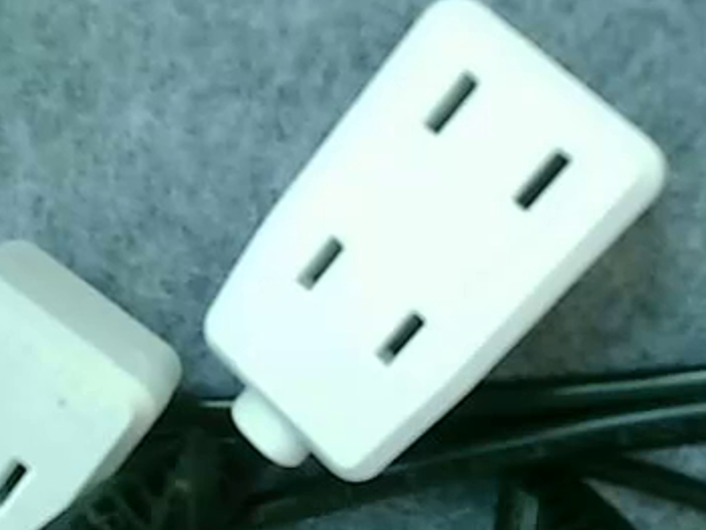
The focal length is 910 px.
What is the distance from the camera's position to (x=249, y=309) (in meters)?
0.13

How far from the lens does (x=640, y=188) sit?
0.12 metres

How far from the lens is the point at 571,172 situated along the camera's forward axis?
0.12m

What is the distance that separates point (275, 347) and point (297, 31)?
56mm

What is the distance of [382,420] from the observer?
12.4 centimetres

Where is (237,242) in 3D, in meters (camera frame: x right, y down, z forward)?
(-0.020, -0.004, 0.159)

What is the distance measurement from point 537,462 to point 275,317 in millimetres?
49

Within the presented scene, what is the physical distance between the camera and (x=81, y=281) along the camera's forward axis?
15.3 cm

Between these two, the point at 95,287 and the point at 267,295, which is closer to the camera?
the point at 267,295

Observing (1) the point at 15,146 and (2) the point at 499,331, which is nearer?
(2) the point at 499,331

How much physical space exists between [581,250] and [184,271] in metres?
0.07

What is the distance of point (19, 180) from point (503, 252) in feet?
0.31

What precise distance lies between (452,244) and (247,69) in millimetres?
55

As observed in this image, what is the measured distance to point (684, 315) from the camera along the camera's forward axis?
0.15m

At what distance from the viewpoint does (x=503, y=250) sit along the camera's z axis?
118mm

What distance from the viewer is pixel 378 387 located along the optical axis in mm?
124

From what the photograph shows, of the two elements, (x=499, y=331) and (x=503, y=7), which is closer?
(x=499, y=331)

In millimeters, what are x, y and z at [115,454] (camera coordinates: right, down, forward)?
(-34, 27, 127)

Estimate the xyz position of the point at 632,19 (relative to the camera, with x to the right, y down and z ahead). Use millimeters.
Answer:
(42, -37, 143)

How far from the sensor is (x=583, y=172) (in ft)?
0.38

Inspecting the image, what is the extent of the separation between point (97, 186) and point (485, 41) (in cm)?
7.8
